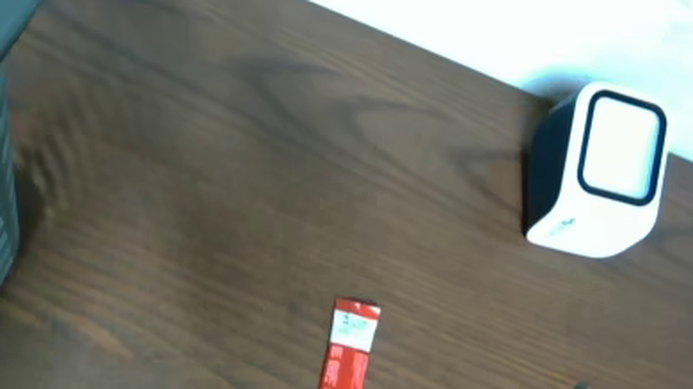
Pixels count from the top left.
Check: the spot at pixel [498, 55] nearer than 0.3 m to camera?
no
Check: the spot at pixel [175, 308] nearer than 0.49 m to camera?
yes
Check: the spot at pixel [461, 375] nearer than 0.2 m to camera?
no
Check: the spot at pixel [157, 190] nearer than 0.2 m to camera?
no
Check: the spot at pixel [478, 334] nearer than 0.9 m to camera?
yes
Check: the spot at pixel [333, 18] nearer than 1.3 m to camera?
yes
